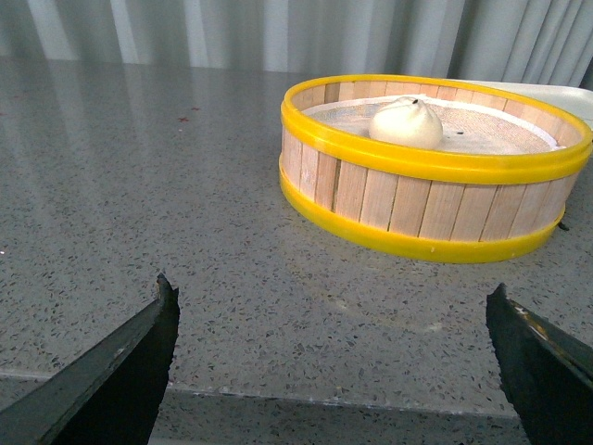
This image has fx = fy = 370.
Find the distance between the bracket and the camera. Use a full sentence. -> This photo doesn't show any bracket.
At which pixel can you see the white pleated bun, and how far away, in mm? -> (406, 121), 280 millimeters
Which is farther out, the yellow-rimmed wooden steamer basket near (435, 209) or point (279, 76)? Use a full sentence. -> Seen from the camera, of the yellow-rimmed wooden steamer basket near (435, 209) and point (279, 76) the further one is point (279, 76).
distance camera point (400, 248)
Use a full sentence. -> From the viewpoint of this photo, point (400, 248) is 222 millimeters away.
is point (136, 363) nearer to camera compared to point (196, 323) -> Yes
